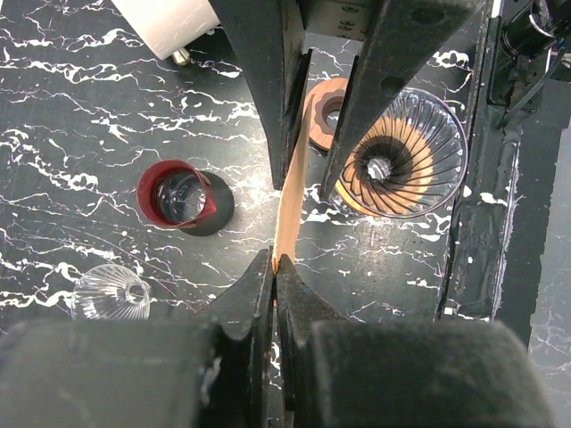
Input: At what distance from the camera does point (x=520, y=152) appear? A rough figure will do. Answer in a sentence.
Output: Point (x=520, y=152) sits about 48 cm away.
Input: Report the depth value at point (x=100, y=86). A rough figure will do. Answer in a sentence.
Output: The camera is 51 cm from point (x=100, y=86).
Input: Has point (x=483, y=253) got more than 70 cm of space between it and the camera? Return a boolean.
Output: False
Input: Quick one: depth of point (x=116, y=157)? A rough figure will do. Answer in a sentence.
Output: Its depth is about 50 cm.
